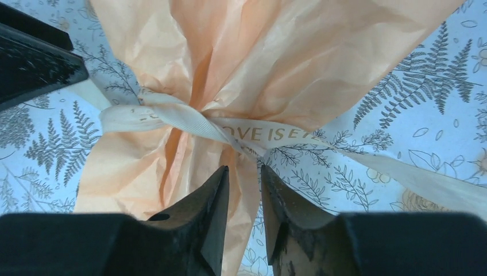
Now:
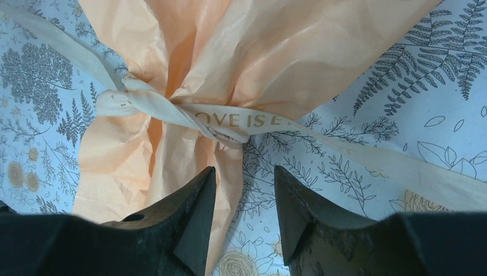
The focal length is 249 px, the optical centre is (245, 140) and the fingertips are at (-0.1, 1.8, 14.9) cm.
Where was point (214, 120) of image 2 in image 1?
[238, 134]
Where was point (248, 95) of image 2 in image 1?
[270, 109]
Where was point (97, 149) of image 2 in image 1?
[106, 167]
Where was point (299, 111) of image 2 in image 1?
[314, 125]
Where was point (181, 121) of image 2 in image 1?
[212, 133]
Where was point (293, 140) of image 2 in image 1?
[300, 153]
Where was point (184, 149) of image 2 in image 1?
[209, 163]
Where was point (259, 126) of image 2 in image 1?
[278, 140]
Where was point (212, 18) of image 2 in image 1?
[229, 39]
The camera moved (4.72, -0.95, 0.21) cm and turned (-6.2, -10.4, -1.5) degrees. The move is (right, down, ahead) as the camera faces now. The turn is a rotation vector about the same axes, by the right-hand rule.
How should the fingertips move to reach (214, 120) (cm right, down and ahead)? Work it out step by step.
Same point in image 1: (238, 134)
Lens distortion: small
Without the rotation = (238, 134) rotated by (6.2, 10.4, 1.5) degrees = (284, 107)
Shift in x = 284 − 214 = 70 px
Pixels from centre = 284 − 245 = 39 px
Depth = (focal length × move right − pixels from centre × move ahead) ÷ shift = (249 × 4.72 − 39 × 0.21) ÷ 70 = (1175.28 − 8.19) ÷ 70 = 1167.09 ÷ 70 = 16.7 cm
Right of the camera = (x − centre x) × depth ÷ focal length = (214 − 245) × 16.7 ÷ 249 = -2.1 cm
Down from the camera = (y − centre y) × depth ÷ focal length = (120 − 140) × 16.7 ÷ 249 = -1.3 cm
From the fingertips = (right, down, depth) − fingertips = (-2.1, -1.3, 16.7) − (-0.1, 1.8, 14.9) = (-2.0, -3.1, 1.8) cm
Would closing now pinch that exact spot? no
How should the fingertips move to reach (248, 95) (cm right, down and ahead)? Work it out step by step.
Same point in image 1: (270, 109)
Lens distortion: small
Without the rotation = (270, 109) rotated by (6.2, 10.4, 1.5) degrees = (319, 81)
Shift in x = 319 − 248 = 71 px
Pixels from centre = 319 − 245 = 74 px
Depth = (focal length × move right − pixels from centre × move ahead) ÷ shift = (249 × 4.72 − 74 × 0.21) ÷ 71 = (1175.28 − 15.54) ÷ 71 = 1159.74 ÷ 71 = 16.3 cm
Right of the camera = (x − centre x) × depth ÷ focal length = (248 − 245) × 16.3 ÷ 249 = 0.2 cm
Down from the camera = (y − centre y) × depth ÷ focal length = (95 − 140) × 16.3 ÷ 249 = -2.9 cm
From the fingertips = (right, down, depth) − fingertips = (0.2, -2.9, 16.3) − (-0.1, 1.8, 14.9) = (0.3, -4.7, 1.4) cm
Would closing now pinch that exact spot? no
